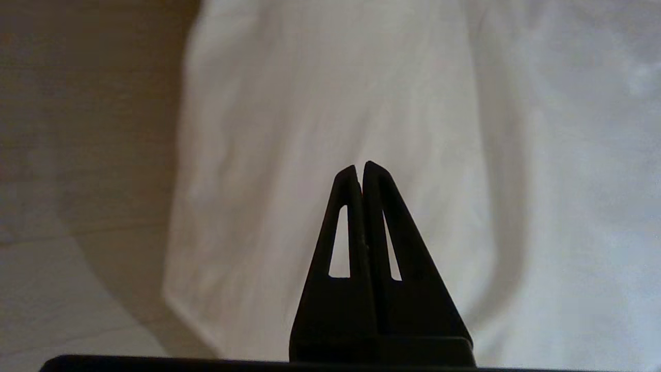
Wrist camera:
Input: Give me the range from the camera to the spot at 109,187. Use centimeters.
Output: 67.4 cm
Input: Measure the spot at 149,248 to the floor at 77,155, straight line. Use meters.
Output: 0.237 m
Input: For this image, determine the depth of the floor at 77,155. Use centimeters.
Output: 66.6 cm
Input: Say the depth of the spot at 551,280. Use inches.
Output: 8.6 in
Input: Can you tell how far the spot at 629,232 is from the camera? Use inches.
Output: 10.2 in
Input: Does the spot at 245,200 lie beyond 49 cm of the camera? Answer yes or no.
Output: No
